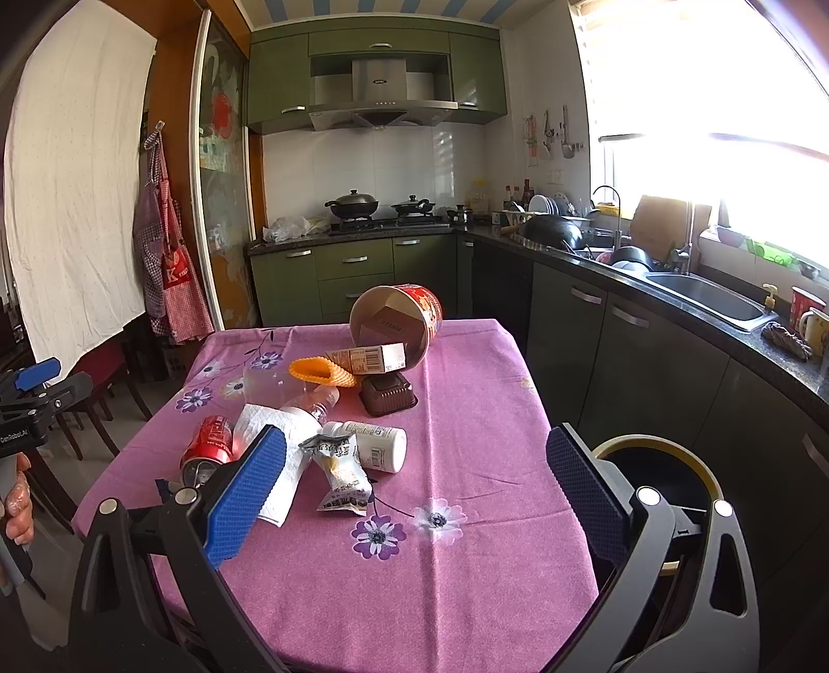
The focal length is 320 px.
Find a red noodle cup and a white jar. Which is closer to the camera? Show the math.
Red noodle cup: pixel (389, 314), depth ~ 49.9 cm
White jar: pixel (381, 447), depth ~ 29.6 cm
Depths: 29.6 < 49.9
Closer: white jar
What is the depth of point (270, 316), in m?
1.871
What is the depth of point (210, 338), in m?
0.608
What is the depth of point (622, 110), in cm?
99.1
